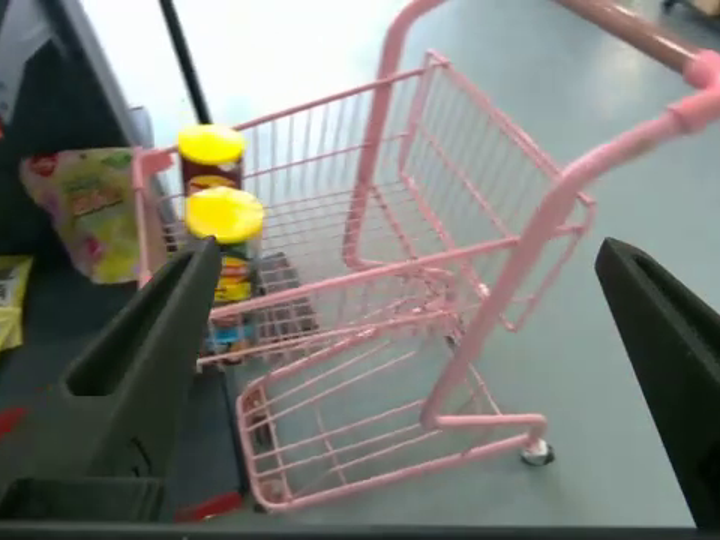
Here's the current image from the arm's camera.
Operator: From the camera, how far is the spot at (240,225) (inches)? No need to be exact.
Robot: 17
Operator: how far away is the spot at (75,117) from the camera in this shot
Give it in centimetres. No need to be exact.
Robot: 72
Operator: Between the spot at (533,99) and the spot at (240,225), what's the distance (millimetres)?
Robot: 1990
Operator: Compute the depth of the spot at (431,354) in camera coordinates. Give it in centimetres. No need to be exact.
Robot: 126
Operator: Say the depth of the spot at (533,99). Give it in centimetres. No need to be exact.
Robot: 209
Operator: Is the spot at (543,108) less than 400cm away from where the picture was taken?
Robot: Yep
